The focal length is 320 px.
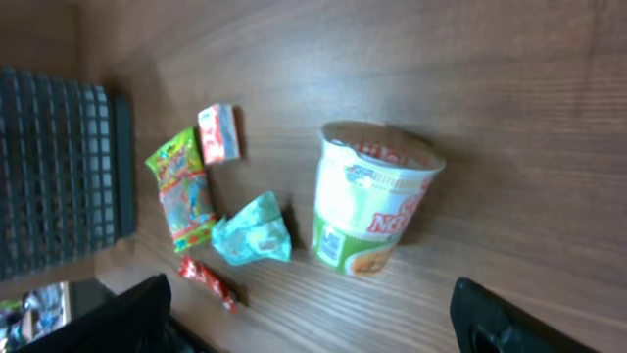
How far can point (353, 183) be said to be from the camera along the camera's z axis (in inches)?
8.80

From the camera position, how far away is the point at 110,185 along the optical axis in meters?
0.661

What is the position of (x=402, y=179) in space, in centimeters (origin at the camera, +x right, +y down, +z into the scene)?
(6.1, 0.3, 21.1)

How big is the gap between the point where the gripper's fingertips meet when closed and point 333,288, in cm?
27.1

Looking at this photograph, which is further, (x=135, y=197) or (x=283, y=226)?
(x=135, y=197)

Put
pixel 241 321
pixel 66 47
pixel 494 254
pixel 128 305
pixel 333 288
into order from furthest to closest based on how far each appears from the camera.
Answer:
pixel 66 47, pixel 241 321, pixel 333 288, pixel 494 254, pixel 128 305

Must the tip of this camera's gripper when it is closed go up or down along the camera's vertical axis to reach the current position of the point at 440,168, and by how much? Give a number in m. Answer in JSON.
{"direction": "up", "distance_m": 0.040}

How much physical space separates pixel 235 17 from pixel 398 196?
0.350m

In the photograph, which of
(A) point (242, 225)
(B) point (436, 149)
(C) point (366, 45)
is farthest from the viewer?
(A) point (242, 225)

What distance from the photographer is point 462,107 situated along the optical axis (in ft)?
0.828

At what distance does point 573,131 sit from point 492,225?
8.3cm

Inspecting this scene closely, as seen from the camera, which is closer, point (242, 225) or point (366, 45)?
point (366, 45)

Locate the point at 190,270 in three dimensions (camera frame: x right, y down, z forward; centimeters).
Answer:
(-19.7, 15.5, 51.9)

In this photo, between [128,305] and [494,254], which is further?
[494,254]

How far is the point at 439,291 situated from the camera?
0.899 feet

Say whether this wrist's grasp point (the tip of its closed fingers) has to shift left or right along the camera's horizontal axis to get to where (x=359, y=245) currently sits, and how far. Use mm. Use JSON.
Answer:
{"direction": "right", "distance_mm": 37}

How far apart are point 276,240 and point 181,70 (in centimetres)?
34.6

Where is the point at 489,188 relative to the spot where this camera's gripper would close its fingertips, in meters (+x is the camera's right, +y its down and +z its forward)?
(0.138, -0.025, 0.148)

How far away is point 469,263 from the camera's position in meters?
0.256

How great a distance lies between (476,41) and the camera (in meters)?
0.243

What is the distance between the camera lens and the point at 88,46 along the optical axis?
0.833 m

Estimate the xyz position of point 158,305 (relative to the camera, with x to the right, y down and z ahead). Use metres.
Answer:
(-0.042, 0.036, 0.088)

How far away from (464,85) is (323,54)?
0.494 feet

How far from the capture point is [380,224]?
23.1 centimetres

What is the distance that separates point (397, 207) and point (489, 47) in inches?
5.52

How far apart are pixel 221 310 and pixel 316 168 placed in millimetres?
305

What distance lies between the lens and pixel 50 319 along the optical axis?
1728 millimetres
